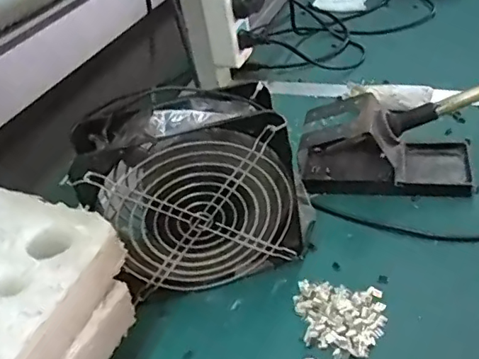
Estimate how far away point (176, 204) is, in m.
0.379
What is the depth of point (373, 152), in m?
0.472
